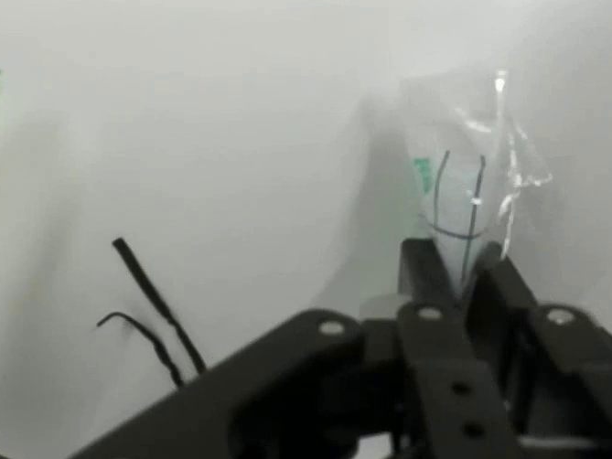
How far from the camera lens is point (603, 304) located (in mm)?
169

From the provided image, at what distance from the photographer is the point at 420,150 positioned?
0.153 m

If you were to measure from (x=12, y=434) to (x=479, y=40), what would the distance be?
0.155m

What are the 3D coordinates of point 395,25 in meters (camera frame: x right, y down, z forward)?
(0.019, -0.044, 0.149)

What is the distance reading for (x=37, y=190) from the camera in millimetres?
158

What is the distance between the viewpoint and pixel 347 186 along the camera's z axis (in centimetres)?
15.9

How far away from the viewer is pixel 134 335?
0.170 m

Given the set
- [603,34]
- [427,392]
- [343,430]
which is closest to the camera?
[427,392]

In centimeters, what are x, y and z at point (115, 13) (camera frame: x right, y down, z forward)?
(-4.1, -4.7, 14.7)

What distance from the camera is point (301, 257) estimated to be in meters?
0.165

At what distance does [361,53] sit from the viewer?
0.151 meters

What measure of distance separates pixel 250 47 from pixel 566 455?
0.342 ft

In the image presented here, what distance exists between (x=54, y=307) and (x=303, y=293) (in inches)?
2.48

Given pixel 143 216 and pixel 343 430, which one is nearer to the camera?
pixel 343 430

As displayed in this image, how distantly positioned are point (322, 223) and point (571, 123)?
6.1 cm

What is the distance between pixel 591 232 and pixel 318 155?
6.8 cm

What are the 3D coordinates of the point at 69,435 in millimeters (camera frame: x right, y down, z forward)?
(-65, 56, 179)

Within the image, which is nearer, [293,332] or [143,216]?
[293,332]

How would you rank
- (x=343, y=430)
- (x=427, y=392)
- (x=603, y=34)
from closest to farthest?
1. (x=427, y=392)
2. (x=343, y=430)
3. (x=603, y=34)

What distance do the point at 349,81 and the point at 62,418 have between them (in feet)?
0.379

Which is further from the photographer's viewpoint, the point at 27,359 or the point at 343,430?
the point at 27,359

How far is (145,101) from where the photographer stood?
0.501 feet

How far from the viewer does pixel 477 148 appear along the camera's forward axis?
14.7 centimetres
